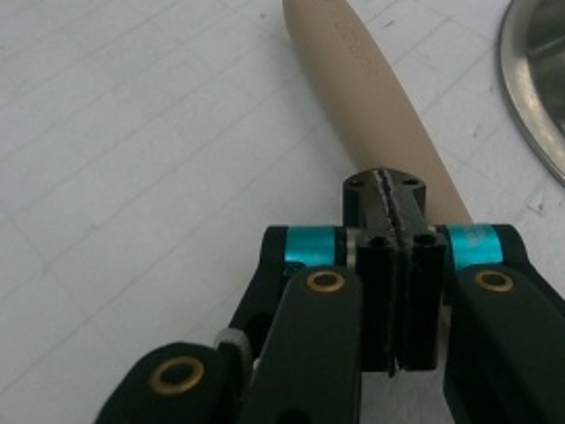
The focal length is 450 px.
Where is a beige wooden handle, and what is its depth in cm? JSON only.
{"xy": [360, 92], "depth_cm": 11.3}
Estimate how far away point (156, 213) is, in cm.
11.9
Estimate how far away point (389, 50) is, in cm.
14.9
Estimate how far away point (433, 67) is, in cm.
14.5
